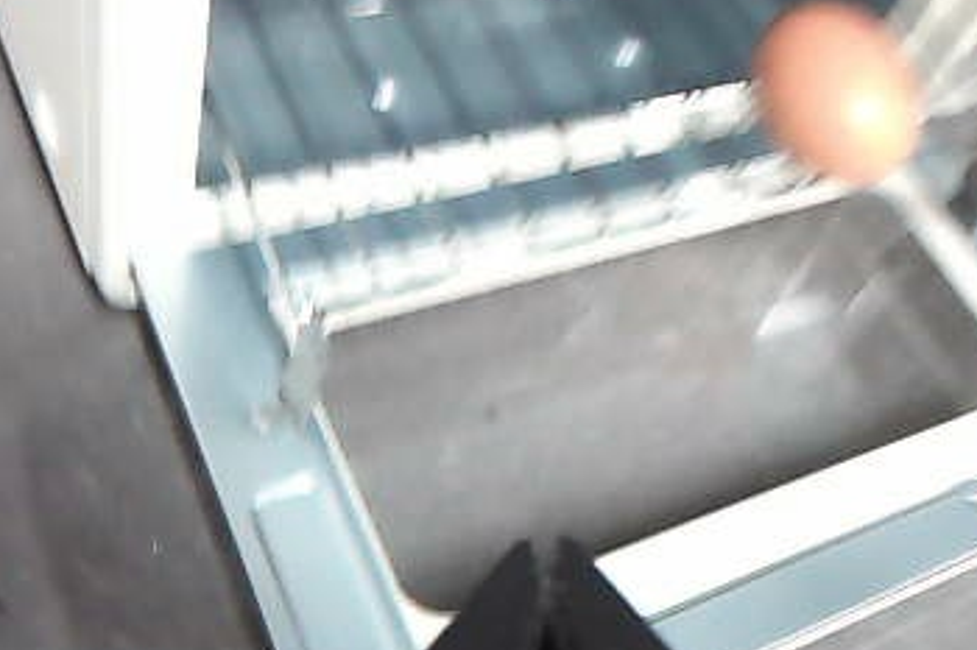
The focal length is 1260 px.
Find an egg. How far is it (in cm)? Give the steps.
Position in the image: (836, 73)
Edge pixels: (771, 23), (906, 157)
Size in pixels = sqrt((906 - 771)^2 + (157 - 23)^2) = 190 px
Real size: about 6.2 cm
Distance = focal length * real size / size in pixels = 1260 * 6.2 / 190 = 41.1 cm
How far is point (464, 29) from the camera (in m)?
0.481
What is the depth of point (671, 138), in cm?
43.3
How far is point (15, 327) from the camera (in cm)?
37.5
